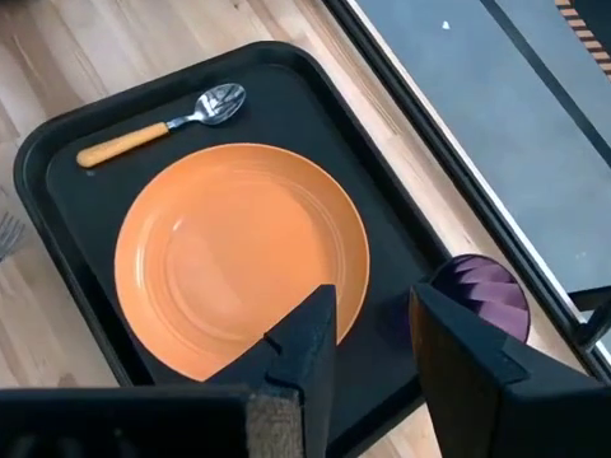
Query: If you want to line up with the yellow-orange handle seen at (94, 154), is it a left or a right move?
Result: Left
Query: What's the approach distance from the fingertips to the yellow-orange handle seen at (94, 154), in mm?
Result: 342 millimeters
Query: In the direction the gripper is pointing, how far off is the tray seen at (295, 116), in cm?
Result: 43.3 centimeters
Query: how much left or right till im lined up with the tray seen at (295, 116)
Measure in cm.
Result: 6.6 centimeters left
